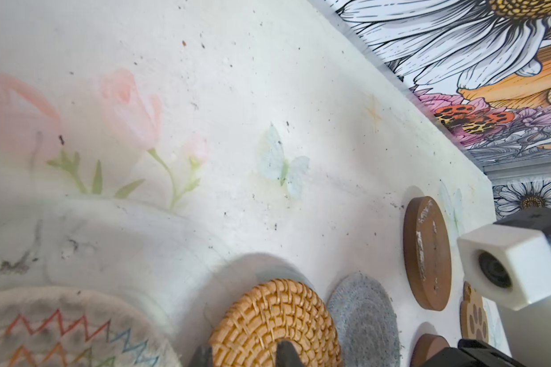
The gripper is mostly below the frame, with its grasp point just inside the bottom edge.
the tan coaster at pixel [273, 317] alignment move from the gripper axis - right 0.6 inches / down 1.1 inches
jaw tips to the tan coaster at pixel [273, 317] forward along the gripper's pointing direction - 1.7 inches
